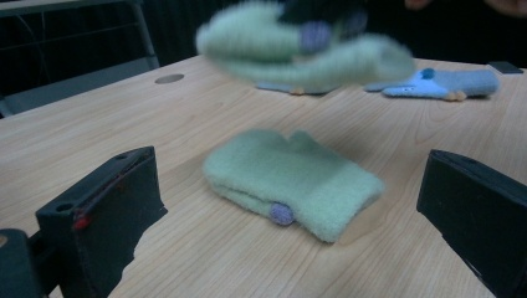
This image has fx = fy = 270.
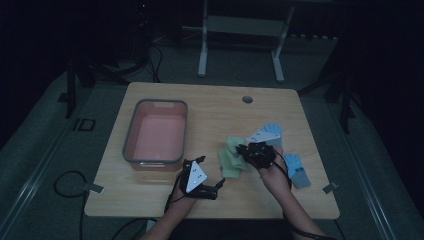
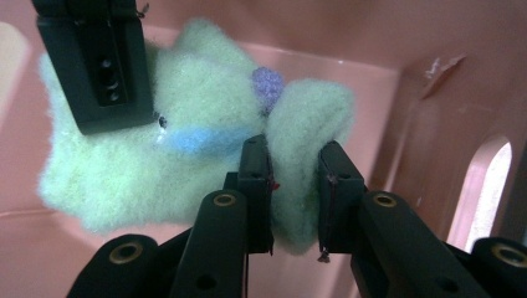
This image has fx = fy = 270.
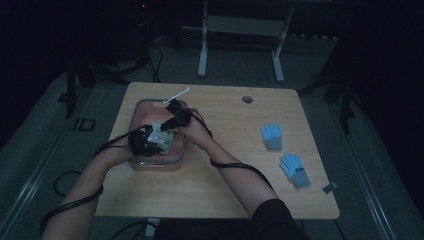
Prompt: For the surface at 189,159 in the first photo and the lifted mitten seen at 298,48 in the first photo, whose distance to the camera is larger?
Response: surface at 189,159 in the first photo

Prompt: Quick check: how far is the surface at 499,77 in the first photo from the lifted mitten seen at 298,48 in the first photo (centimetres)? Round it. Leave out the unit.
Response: 33

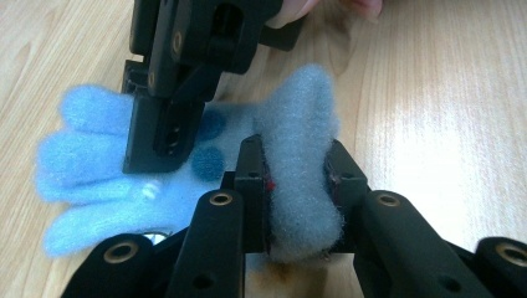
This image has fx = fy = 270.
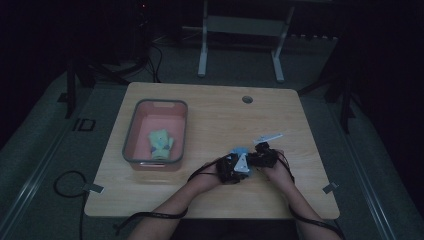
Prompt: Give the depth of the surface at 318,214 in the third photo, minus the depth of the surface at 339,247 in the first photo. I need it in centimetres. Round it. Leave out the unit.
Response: -6

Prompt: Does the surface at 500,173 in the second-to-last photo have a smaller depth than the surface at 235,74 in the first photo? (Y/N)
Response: Y.

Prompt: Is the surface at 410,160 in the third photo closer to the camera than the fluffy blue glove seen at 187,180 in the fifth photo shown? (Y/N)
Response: N.

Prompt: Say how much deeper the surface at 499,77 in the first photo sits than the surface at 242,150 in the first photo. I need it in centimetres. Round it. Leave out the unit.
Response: 13

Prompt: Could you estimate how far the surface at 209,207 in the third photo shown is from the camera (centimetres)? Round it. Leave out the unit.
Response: 7

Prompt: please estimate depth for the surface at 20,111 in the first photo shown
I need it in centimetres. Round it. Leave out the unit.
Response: 125

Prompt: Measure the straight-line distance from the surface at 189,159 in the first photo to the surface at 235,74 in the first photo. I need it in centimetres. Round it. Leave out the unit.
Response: 12

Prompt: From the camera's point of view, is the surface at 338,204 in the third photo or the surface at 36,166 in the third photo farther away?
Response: surface at 36,166 in the third photo

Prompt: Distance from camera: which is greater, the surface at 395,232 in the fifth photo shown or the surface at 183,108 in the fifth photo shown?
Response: surface at 183,108 in the fifth photo shown

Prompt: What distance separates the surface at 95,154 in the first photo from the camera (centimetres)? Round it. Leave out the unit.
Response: 27

